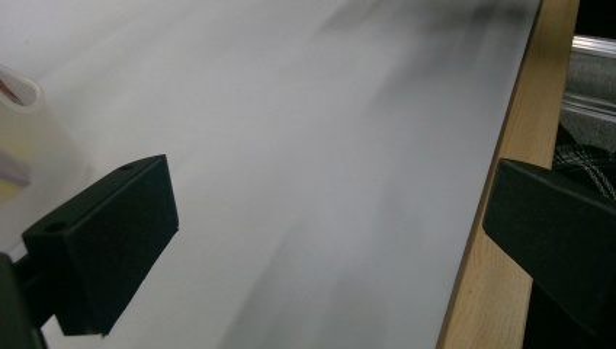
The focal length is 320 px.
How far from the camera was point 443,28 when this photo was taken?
252mm

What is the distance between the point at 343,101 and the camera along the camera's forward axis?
0.206 metres

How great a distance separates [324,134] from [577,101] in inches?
39.73

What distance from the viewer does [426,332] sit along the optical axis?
0.399 feet

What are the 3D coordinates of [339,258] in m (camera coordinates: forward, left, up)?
(0.142, -0.014, -0.037)

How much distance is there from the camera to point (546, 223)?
0.244 feet

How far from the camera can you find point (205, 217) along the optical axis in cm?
15.8

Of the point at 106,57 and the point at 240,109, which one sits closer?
the point at 240,109

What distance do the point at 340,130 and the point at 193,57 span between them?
0.453 ft

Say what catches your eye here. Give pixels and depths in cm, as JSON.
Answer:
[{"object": "container", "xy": [22, 124], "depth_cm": 13.1}]

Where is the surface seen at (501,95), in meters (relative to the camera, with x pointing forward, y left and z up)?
(0.203, -0.125, 0.051)

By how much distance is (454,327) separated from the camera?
12.6 centimetres

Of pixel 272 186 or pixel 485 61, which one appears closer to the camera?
pixel 272 186

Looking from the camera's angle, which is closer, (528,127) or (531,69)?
(528,127)

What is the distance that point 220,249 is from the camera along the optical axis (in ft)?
0.482

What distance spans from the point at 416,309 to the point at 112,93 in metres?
0.235

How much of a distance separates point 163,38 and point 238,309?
23.8cm

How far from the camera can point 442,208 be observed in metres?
0.154
